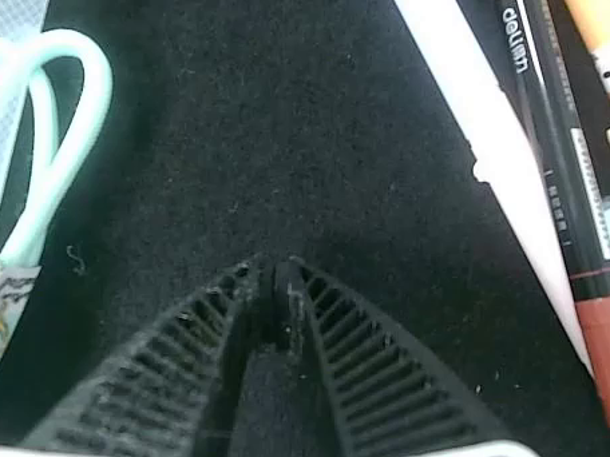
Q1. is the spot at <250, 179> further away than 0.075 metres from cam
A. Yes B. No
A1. A. Yes

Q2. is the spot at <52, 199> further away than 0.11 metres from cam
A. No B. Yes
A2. B. Yes

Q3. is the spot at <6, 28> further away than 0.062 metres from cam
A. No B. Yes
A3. B. Yes

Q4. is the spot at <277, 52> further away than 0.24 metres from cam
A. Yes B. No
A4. B. No

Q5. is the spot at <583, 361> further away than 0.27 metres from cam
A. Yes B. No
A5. B. No

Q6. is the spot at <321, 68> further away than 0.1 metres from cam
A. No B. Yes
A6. B. Yes

